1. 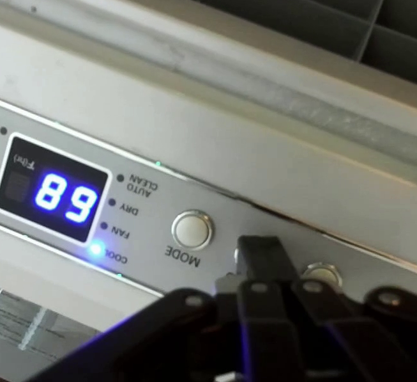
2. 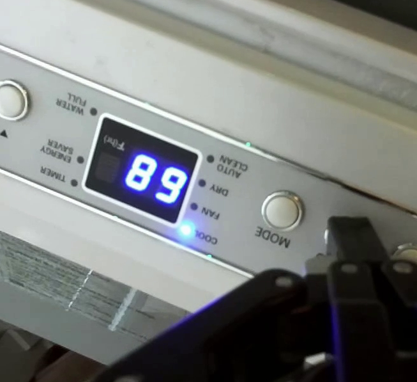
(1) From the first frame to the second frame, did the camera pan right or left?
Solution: Left
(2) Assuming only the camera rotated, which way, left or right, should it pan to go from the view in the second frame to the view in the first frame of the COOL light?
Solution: Right
